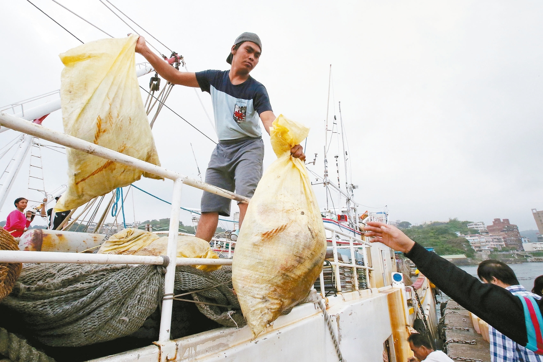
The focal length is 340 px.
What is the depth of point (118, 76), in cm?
143.2
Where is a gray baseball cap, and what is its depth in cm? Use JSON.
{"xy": [244, 39], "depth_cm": 207.6}
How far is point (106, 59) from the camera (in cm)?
141.6
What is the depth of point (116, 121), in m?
1.39
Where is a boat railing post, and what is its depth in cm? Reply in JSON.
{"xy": [170, 278], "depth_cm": 122.6}
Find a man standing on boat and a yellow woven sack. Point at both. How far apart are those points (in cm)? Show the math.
Man standing on boat: pixel (228, 125), depth ~ 215.8 cm
Yellow woven sack: pixel (279, 235), depth ~ 128.5 cm
Gap across the image ~ 63.7 cm
Depth gap = 215.8 - 128.5 = 87.3 cm
Distance = sqrt(gap across the image**2 + depth gap**2) = sqrt(63.7**2 + 87.3**2) = 108.1 cm
